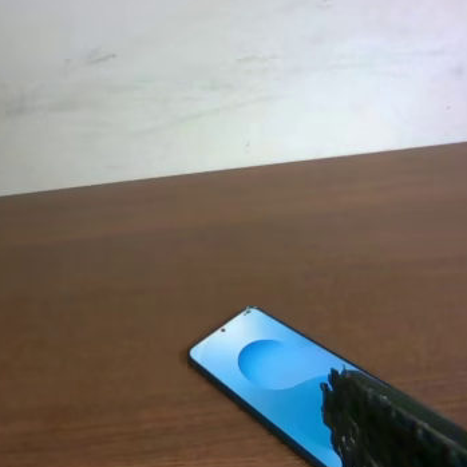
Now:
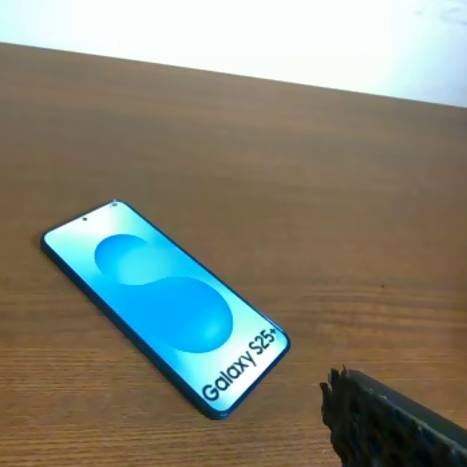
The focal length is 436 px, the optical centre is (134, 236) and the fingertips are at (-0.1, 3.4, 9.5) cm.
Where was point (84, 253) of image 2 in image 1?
[228, 363]
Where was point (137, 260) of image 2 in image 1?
[279, 363]
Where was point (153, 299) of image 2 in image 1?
[301, 400]
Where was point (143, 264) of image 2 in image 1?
[286, 366]
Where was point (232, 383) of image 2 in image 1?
out of view
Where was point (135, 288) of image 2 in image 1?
[283, 392]
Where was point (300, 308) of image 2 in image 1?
out of view
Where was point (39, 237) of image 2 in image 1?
[185, 353]
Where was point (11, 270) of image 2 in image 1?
[166, 387]
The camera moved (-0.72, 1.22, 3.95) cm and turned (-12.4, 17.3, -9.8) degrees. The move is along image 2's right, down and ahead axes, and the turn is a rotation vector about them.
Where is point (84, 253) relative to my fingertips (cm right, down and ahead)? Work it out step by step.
Same point in image 1: (228, 363)
Lens distortion: small, but the shift is too small to rely on once the turn is undone
Estimated depth ≈ 28.5 cm
Right of the camera = (x − centre x) × depth ÷ focal length = (84 − 134) × 28.5 ÷ 436 = -3.3 cm
Down from the camera = (y − centre y) × depth ÷ focal length = (253 − 236) × 28.5 ÷ 436 = 1.1 cm
From the fingertips = (right, down, depth) − fingertips = (-3.3, 1.1, 28.5) − (-0.1, 3.4, 9.5) = (-3.2, -2.3, 19.0) cm
Would closing now pinch that exact spot? no
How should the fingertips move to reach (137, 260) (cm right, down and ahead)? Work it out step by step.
Same point in image 1: (279, 363)
Lens distortion: small, but the shift is too small to rely on once the turn is undone
Estimated depth ≈ 28.9 cm
Right of the camera = (x − centre x) × depth ÷ focal length = (137 − 134) × 28.9 ÷ 436 = 0.2 cm
Down from the camera = (y − centre y) × depth ÷ focal length = (260 − 236) × 28.9 ÷ 436 = 1.6 cm
From the fingertips = (right, down, depth) − fingertips = (0.2, 1.6, 28.9) − (-0.1, 3.4, 9.5) = (0.3, -1.8, 19.4) cm
Would closing now pinch that exact spot? no
